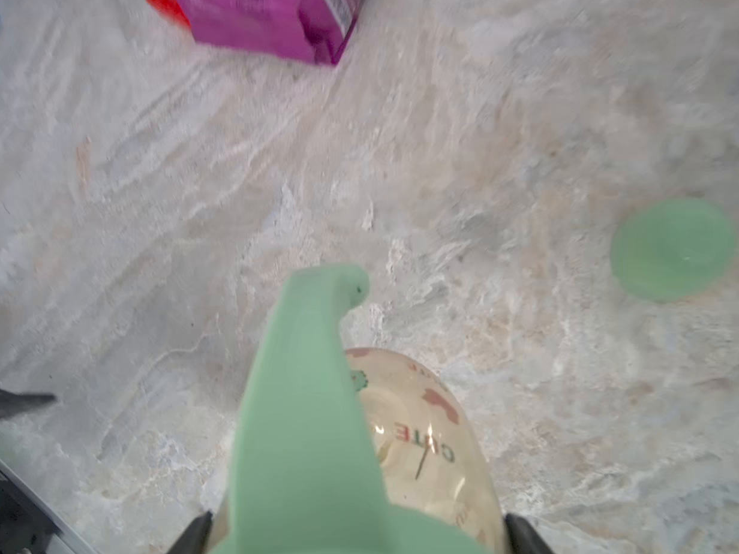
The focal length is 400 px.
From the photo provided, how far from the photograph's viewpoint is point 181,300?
0.370 metres

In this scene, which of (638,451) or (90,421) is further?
(90,421)

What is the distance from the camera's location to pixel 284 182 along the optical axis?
1.167 feet

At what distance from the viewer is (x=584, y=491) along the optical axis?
26.5 cm

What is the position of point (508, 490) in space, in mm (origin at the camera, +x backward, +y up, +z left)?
(-278, -143, -100)

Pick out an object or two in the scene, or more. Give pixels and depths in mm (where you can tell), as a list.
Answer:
- mint-green dome cap [672,247]: 271 mm
- purple packet [271,6]: 302 mm
- baby bottle [419,443]

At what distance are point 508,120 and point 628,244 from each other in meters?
0.120

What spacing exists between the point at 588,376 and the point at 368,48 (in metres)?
0.295

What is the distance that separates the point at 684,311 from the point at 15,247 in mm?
613

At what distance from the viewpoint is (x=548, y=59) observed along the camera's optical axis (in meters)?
0.309

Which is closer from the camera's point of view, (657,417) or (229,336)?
(657,417)

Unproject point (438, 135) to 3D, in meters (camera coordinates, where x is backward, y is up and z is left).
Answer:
(-0.324, 0.102, -0.054)

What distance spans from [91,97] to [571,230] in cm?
47.0

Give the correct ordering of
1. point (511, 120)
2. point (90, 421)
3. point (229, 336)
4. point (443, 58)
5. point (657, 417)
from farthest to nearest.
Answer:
point (90, 421), point (229, 336), point (443, 58), point (511, 120), point (657, 417)

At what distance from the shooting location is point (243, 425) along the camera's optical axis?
2.56 inches

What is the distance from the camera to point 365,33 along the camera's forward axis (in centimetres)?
35.2

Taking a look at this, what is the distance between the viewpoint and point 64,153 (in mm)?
431

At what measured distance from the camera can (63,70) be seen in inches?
17.46
